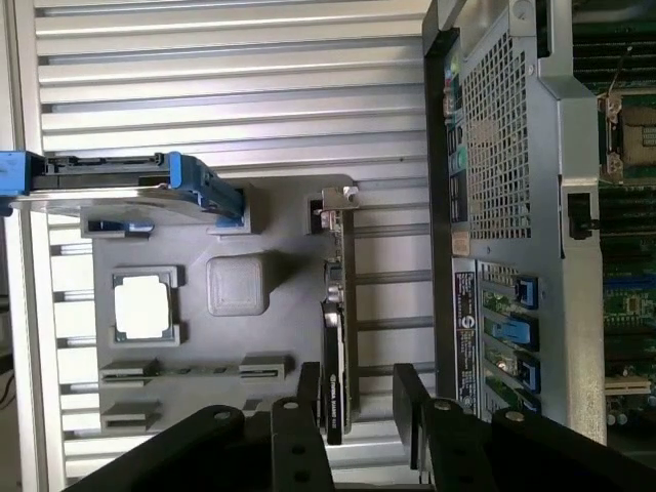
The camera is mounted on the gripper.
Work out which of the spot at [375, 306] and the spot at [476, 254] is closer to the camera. spot at [476, 254]
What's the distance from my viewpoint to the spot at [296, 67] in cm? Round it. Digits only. 34
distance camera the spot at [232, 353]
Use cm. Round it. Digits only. 34
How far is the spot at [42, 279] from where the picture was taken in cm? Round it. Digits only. 35
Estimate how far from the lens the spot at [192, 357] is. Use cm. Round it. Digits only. 33
